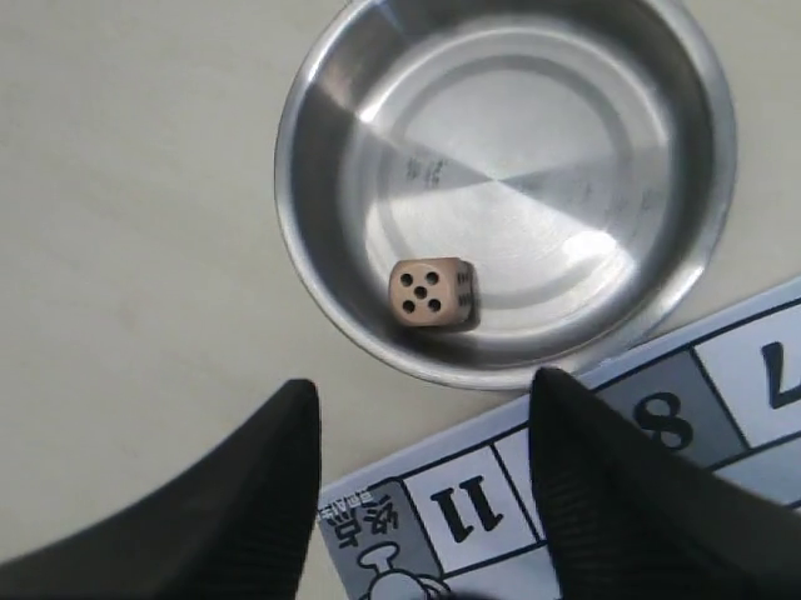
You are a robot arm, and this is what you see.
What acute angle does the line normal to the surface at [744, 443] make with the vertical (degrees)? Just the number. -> 1
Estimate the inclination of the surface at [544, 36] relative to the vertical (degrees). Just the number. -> 60
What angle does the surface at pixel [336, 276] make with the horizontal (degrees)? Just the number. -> 76
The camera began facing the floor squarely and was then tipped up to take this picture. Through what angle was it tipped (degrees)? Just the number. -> 19
